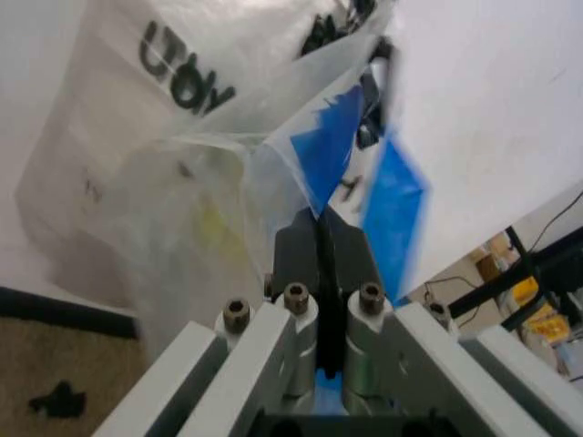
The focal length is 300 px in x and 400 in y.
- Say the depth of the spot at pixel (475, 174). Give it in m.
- Somewhere near 0.452 m.
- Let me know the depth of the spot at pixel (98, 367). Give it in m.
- About 0.503 m.
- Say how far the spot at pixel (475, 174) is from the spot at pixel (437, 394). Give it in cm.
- Estimated: 46.9 cm.
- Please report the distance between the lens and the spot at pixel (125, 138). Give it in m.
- 0.271 m from the camera.
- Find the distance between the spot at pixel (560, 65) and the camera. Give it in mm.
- It's 350 mm away.
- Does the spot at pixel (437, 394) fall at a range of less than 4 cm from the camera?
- No
